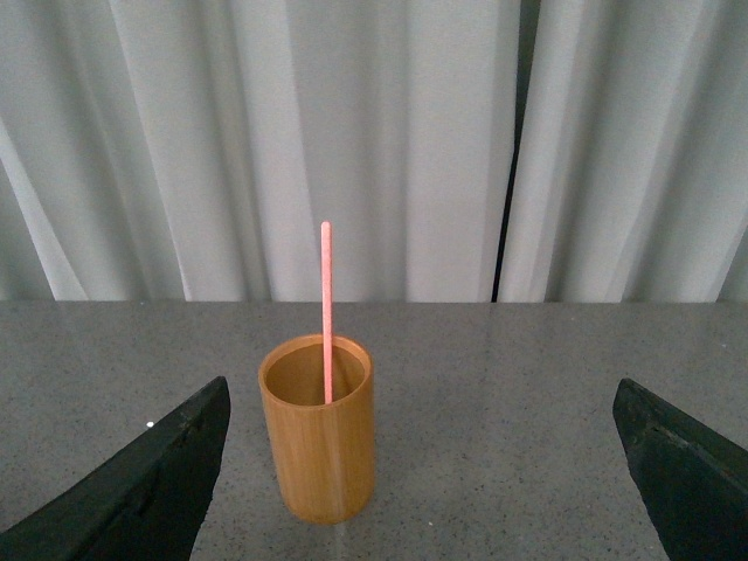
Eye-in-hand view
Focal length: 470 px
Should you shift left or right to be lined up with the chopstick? left
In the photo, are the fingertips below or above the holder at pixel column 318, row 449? Above
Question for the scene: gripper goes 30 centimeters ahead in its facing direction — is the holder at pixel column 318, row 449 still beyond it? No
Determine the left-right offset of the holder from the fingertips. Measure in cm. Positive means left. 4.7
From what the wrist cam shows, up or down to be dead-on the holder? down
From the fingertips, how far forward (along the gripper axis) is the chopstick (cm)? 22.3
